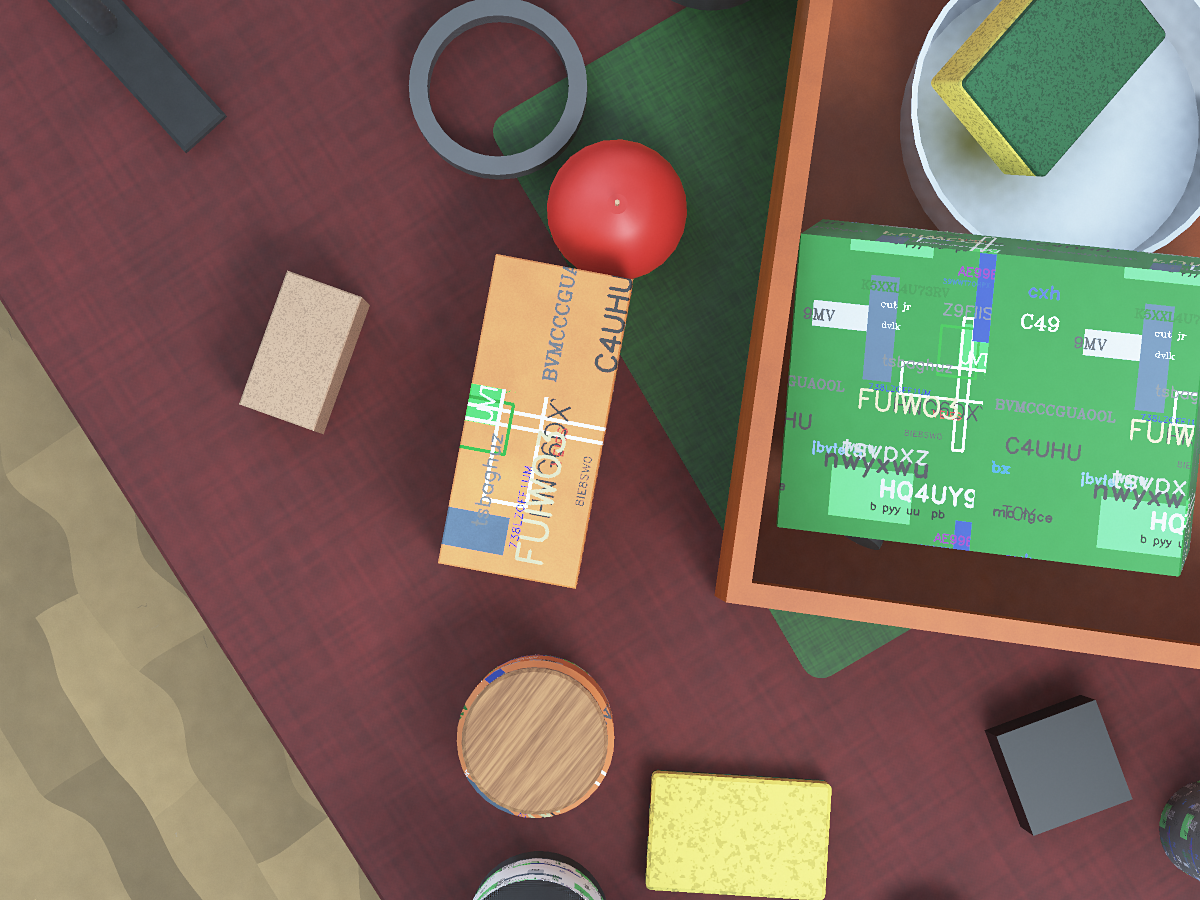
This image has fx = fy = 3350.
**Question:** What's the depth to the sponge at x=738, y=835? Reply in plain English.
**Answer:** Looking through the camera, the sponge at x=738, y=835 is about 5.8 ft away.

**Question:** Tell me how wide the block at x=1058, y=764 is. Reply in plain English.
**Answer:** The real width of the block at x=1058, y=764 is roughly 0.2 ft.

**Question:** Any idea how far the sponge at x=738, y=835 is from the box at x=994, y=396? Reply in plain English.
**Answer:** In the real scene, the sponge at x=738, y=835 and the box at x=994, y=396 are separated by 1.0 ft, point to point.

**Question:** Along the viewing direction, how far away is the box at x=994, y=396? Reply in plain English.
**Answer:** The box at x=994, y=396 has a depth from the camera of 5.4 ft.

